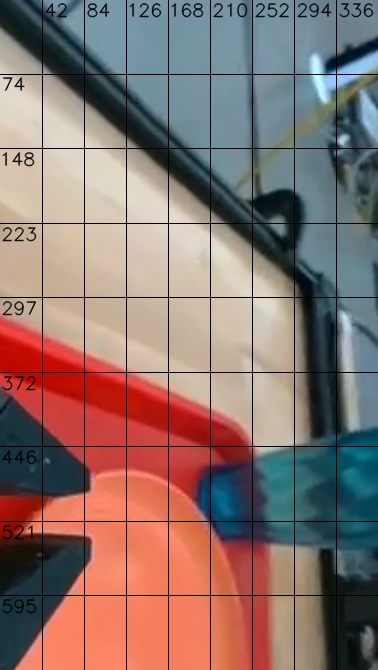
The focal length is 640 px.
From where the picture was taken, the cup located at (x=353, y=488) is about 41.3 cm away.
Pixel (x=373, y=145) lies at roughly 468.1 cm from the camera.
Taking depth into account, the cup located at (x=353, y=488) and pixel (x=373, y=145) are 462.2 cm apart.
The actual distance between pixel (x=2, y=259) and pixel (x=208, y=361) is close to 22.7 cm.
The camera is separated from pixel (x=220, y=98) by 297.8 cm.
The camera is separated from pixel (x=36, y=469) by 8.1 cm.
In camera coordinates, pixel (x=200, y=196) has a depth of 59.3 cm.
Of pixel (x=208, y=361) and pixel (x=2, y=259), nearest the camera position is pixel (x=2, y=259).
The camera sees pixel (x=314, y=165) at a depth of 390.8 cm.
